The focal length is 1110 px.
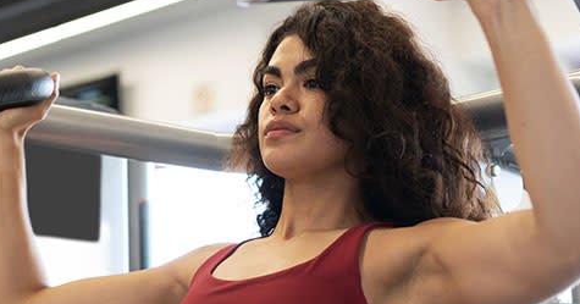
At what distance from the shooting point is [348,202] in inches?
52.7

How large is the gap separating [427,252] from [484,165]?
341 millimetres

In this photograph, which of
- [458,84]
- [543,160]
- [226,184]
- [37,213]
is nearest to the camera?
[543,160]

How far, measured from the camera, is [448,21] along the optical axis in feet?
17.6

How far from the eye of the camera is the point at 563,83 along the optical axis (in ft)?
3.05

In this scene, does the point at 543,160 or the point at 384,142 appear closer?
the point at 543,160

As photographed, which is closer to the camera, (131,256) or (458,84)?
(131,256)

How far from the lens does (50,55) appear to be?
7.32 m

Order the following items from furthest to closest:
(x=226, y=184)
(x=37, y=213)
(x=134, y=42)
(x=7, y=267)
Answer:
(x=134, y=42) → (x=226, y=184) → (x=37, y=213) → (x=7, y=267)

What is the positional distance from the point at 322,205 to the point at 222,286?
0.53 feet

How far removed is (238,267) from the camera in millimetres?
1318

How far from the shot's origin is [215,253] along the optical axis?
1413 millimetres

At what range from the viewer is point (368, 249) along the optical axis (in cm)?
122

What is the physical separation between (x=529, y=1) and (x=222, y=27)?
18.3 feet

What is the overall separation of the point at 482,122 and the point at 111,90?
19.1 ft

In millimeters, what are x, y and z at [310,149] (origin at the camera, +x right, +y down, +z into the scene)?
(24, -3, 1296)

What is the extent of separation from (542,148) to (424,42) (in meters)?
0.58

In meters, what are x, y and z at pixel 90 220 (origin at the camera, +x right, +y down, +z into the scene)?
(-0.32, 0.11, 1.76)

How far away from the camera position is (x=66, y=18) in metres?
5.65

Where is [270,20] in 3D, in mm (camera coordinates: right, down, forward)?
(-87, -590, 4947)

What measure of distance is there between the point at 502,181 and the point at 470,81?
8.31 feet

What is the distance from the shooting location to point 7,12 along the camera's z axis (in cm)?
685

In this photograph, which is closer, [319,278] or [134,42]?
[319,278]
